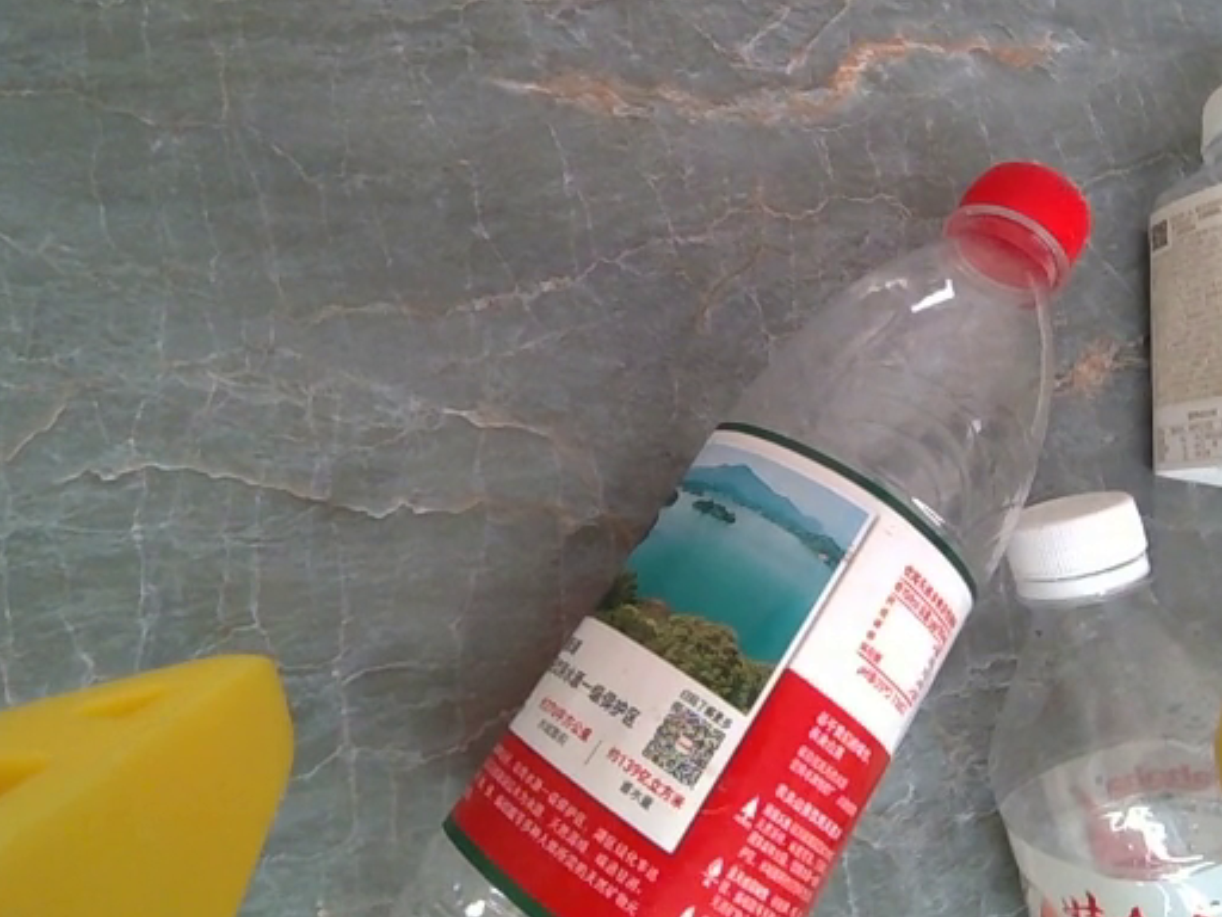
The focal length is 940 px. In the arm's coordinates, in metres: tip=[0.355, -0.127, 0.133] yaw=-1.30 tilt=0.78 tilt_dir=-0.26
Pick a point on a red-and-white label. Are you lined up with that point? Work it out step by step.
Red-and-white label: at (686, 772)
Where the gripper would land if lowered straight down: (505, 619)
Error right in the image ≈ 0.019 m
Error up in the image ≈ -0.021 m
Image right, in the arm's axes = (cos(yaw), sin(yaw)) = (cos(-1.30), sin(-1.30)) = (0.267, -0.964)
Image up, in the arm's axes = (-sin(yaw), cos(yaw)) = (0.964, 0.267)
Move = error right · image right + error up · image up = 0.019 · (0.267, -0.964) + (-0.021) · (0.964, 0.267) = (-0.015, -0.024) m
Target = tip + move = (0.355, -0.127) + (-0.015, -0.024) = (0.340, -0.151) m
Distance to move = √((-0.015)² + (-0.024)²) = 0.028 m
Lined up (within 0.02 m)? 0.028 ≥ 0.02, so no
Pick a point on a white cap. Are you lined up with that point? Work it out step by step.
White cap: at (1077, 545)
Where the gripper would land if lowered straight down: (505, 619)
Error right in the image ≈ 0.119 m
Error up in the image ≈ 0.015 m
Image right, in the arm's axes = (cos(yaw), sin(yaw)) = (cos(-1.30), sin(-1.30)) = (0.267, -0.964)
Image up, in the arm's axes = (-sin(yaw), cos(yaw)) = (0.964, 0.267)
Move = error right · image right + error up · image up = 0.119 · (0.267, -0.964) + 0.015 · (0.964, 0.267) = (0.046, -0.111) m
Target = tip + move = (0.355, -0.127) + (0.046, -0.111) = (0.401, -0.238) m
Distance to move = √(0.046² + (-0.111)²) = 0.120 m
Lined up (within 0.02 m)? 0.120 ≥ 0.02, so no
